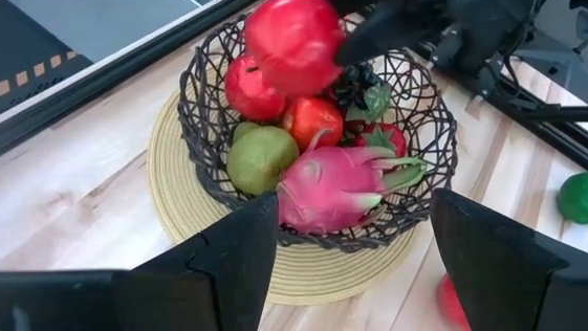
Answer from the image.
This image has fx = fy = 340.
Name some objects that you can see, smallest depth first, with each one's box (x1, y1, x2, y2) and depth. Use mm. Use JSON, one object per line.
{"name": "pink dragon fruit", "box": [277, 132, 427, 235], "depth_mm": 316}
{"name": "green pear", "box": [226, 126, 300, 195], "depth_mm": 350}
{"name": "red tomato", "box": [225, 54, 285, 120], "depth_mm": 378}
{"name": "round woven placemat", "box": [148, 93, 416, 305], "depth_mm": 379}
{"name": "red tomato", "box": [283, 96, 343, 152], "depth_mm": 396}
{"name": "red fruit", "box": [355, 123, 408, 157], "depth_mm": 410}
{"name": "black wire basket", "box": [178, 15, 457, 252], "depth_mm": 476}

